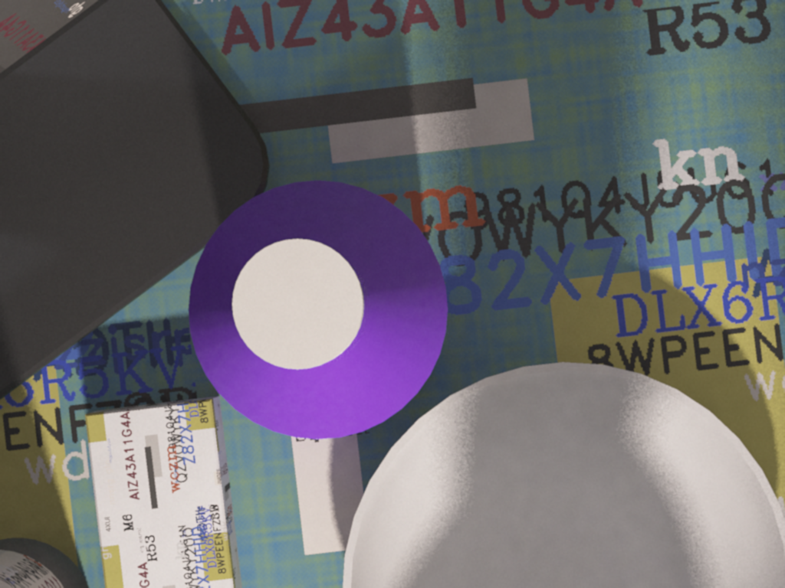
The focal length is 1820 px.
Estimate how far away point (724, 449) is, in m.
0.685
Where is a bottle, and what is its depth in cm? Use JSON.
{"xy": [317, 309], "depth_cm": 41.9}
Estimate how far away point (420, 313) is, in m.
0.515
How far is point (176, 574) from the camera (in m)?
0.684
